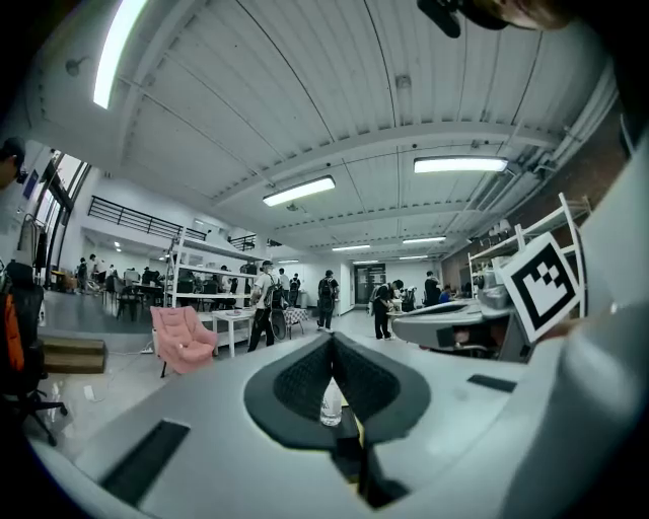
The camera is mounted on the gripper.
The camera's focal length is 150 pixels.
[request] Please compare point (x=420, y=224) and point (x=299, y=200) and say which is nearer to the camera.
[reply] point (x=299, y=200)
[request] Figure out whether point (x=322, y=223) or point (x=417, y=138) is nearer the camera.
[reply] point (x=417, y=138)
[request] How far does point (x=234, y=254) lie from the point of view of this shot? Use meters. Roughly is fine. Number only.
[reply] 2.9
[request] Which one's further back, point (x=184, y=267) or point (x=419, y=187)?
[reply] point (x=419, y=187)
